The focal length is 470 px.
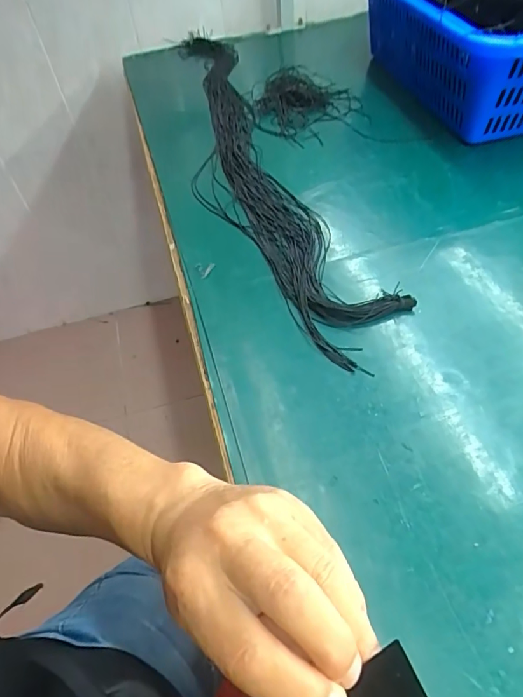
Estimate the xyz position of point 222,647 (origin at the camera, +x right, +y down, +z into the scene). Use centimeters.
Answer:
(-1.5, 11.6, 18.2)

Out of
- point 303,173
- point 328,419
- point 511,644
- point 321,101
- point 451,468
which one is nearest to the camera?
point 511,644

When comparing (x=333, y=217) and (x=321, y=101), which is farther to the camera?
(x=321, y=101)

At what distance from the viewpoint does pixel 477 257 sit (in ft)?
1.78

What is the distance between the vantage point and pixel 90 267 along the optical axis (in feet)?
4.99

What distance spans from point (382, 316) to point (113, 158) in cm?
91.3

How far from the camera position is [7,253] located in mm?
1437

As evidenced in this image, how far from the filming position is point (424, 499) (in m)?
0.38

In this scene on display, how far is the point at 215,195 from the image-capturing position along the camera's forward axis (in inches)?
26.19

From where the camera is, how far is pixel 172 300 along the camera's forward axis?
1.65m

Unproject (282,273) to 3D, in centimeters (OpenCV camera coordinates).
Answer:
(2.5, -8.8, 55.2)

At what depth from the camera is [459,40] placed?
0.59 m

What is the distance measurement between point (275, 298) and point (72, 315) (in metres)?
1.34

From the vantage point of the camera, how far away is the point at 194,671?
18.62 inches

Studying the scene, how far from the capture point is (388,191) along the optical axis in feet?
2.08

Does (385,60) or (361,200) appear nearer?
(361,200)

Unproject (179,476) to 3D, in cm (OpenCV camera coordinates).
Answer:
(-5.1, 8.0, 29.4)

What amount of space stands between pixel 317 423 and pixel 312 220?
298 mm

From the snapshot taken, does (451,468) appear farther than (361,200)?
No

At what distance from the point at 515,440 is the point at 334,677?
0.29 meters

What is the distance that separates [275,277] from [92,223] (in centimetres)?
98.0

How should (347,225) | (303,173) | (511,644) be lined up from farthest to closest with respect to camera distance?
(303,173)
(347,225)
(511,644)

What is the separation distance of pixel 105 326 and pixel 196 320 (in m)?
1.18
